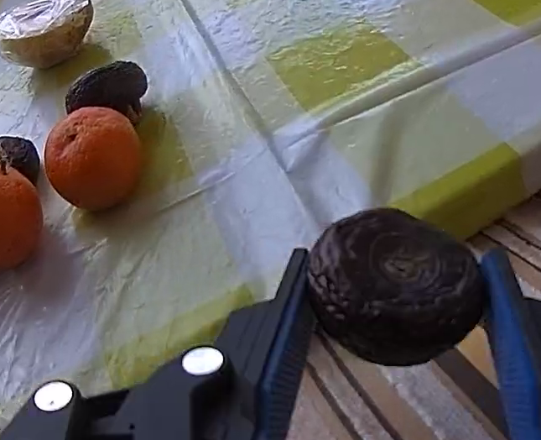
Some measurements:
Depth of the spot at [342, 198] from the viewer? 7.2 inches.
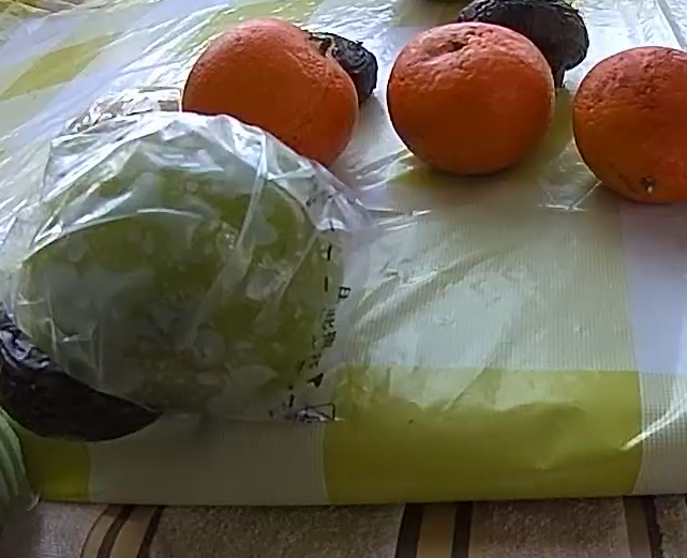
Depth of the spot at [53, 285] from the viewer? 3.8 inches.
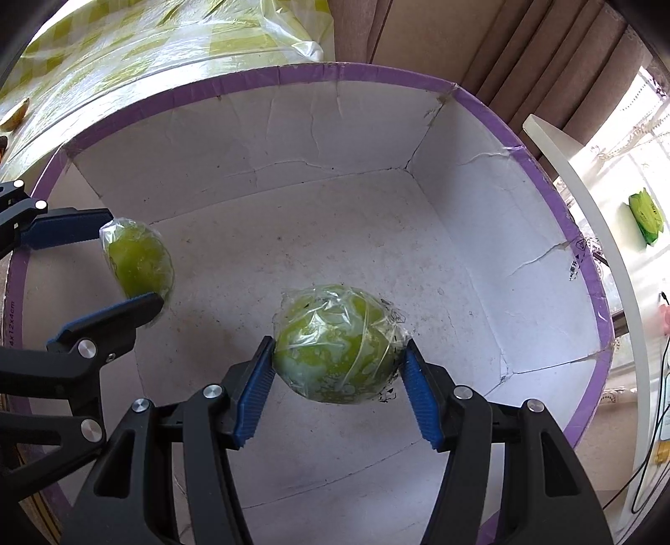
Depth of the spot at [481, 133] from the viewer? 6.3 inches.
